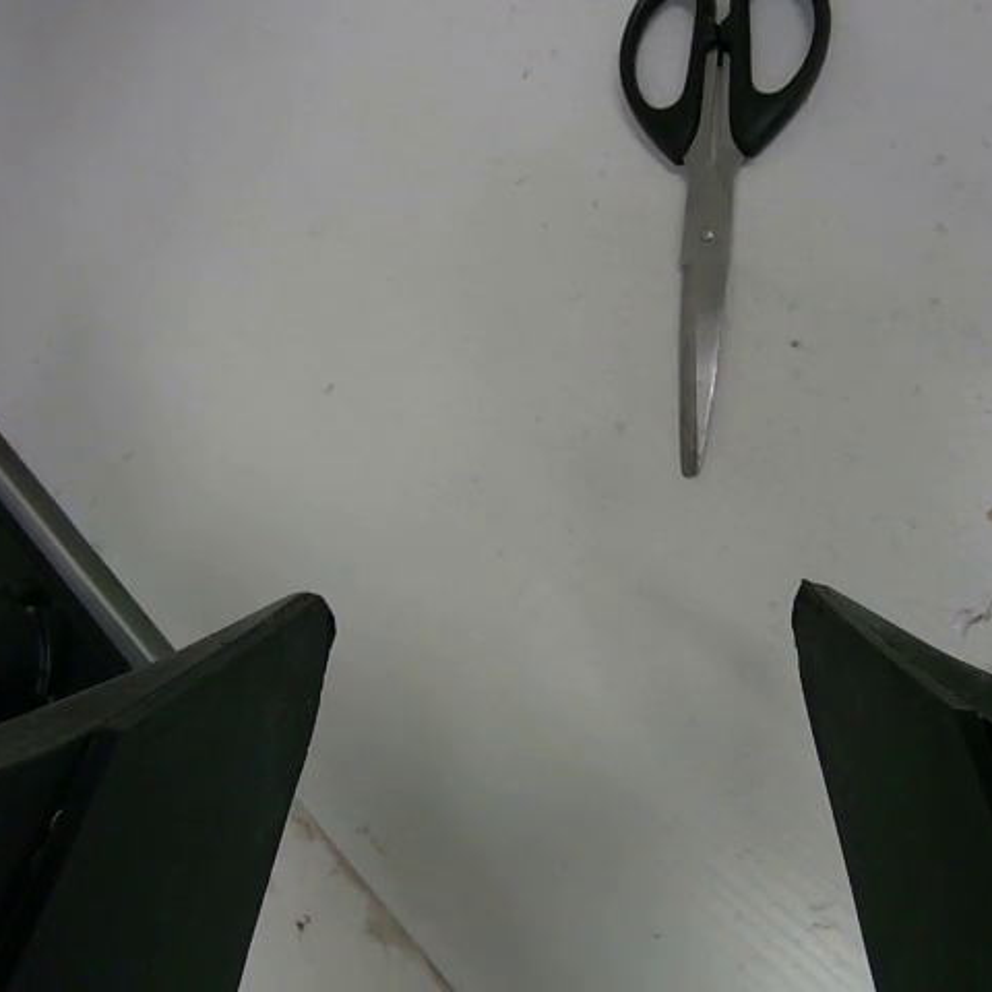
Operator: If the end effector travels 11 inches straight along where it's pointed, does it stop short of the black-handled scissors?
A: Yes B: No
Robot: B
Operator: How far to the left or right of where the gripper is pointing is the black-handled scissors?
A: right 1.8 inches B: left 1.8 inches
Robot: A
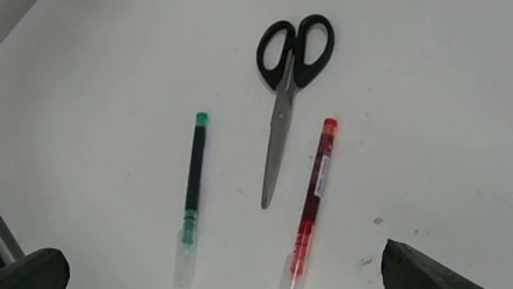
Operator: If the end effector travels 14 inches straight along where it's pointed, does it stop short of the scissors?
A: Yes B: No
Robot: B
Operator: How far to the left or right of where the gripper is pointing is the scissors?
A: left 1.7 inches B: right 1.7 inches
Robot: B
